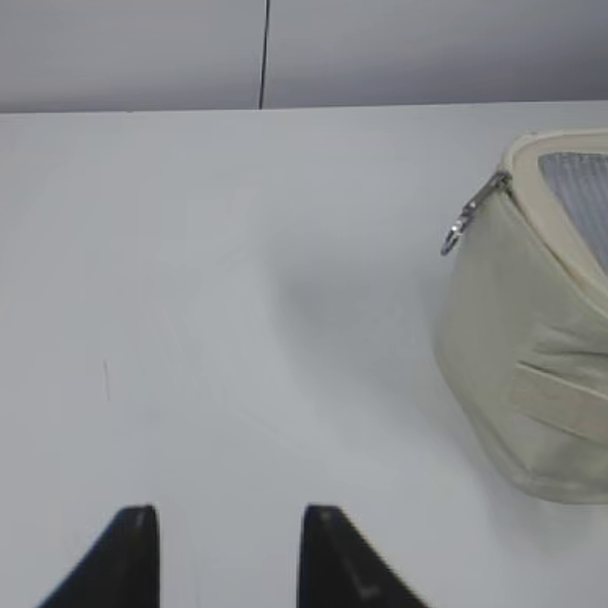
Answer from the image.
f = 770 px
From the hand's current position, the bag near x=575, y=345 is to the right.
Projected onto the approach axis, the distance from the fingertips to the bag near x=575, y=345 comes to 19.7 cm.
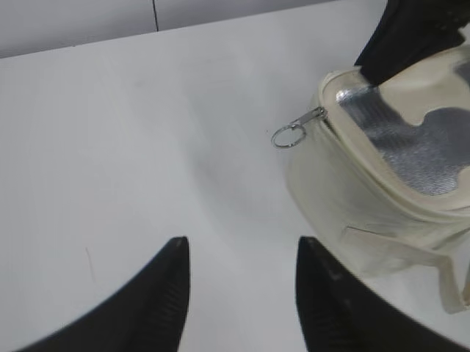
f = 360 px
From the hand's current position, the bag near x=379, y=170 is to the right.
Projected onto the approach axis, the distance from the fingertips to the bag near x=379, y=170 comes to 11.5 cm.
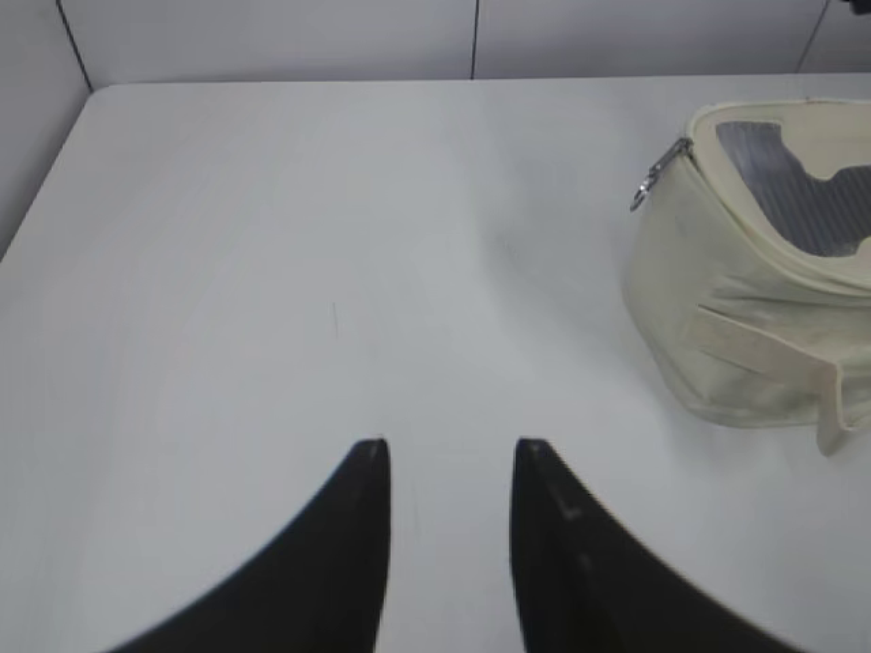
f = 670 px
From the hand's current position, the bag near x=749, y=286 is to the right.
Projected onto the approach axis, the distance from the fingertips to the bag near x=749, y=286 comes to 19.1 cm.
